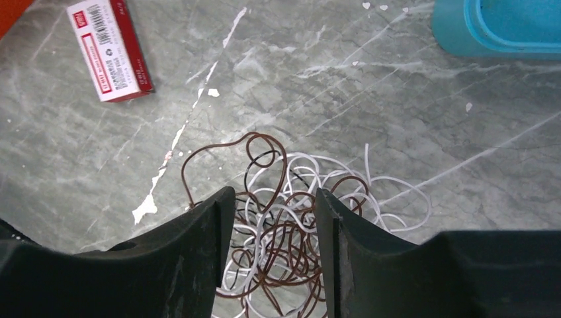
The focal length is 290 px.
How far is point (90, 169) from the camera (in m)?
0.263
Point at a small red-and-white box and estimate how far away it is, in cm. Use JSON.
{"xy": [100, 18], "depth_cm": 20.1}
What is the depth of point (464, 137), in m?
0.193
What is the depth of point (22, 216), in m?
0.299
